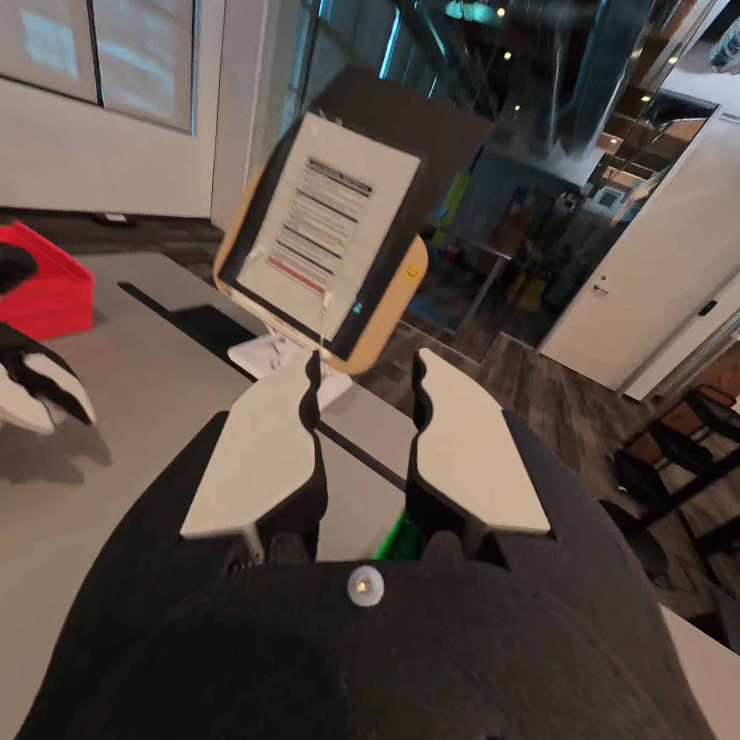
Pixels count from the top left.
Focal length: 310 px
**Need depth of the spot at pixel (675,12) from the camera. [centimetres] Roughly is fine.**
247

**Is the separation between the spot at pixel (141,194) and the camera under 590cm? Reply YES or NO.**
YES.

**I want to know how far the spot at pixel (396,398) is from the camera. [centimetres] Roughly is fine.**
196

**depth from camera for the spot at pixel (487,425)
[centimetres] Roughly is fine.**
9

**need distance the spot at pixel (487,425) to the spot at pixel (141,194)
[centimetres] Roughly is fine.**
366

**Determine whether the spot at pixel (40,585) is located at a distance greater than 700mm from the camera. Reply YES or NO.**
NO.

